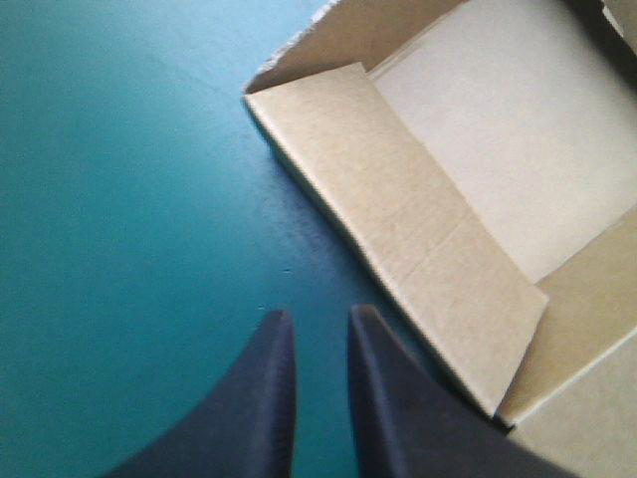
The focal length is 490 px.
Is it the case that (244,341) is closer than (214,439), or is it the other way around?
(214,439)

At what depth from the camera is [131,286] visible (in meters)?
0.324

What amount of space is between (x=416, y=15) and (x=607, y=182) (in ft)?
0.524

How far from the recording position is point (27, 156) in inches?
13.00

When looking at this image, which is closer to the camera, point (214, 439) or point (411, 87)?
point (214, 439)

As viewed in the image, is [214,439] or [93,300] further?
[93,300]

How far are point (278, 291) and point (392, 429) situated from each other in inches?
10.13

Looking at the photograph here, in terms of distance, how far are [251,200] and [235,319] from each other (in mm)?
78

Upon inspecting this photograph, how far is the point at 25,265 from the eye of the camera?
327 millimetres

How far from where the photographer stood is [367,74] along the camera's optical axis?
322mm

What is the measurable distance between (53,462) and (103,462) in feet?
0.107

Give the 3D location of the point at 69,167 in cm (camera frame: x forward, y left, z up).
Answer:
(32.9, 16.3, 3.1)

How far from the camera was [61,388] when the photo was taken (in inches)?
12.74

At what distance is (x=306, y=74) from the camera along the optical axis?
0.829 ft

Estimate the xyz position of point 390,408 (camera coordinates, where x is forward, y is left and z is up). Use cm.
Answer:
(7.4, -1.1, -2.9)

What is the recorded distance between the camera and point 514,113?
0.318 meters

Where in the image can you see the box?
(398, 198)

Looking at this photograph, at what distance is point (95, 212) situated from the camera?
0.327 metres
